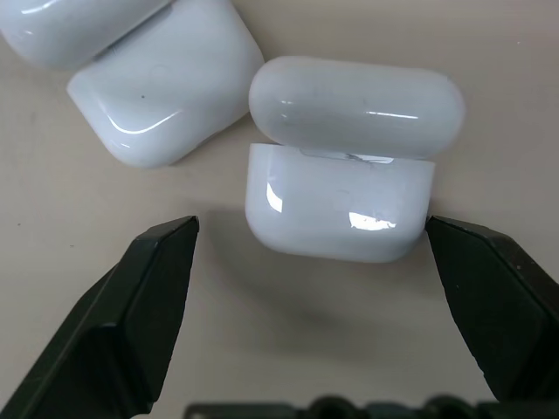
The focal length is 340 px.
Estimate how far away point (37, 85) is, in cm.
10.3
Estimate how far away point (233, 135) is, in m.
0.102
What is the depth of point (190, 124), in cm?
8.8
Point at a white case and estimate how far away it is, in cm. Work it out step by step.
Pixel: (341, 161)
Edges: (340, 258), (361, 64)
Apparent size = √((361 - 340)² + (258 - 64)²) = 195 px
Actual size ≈ 4.8 cm
Distance from the camera = focal length · actual size / apparent size = 340 · 4.8 / 195 = 8.4 cm
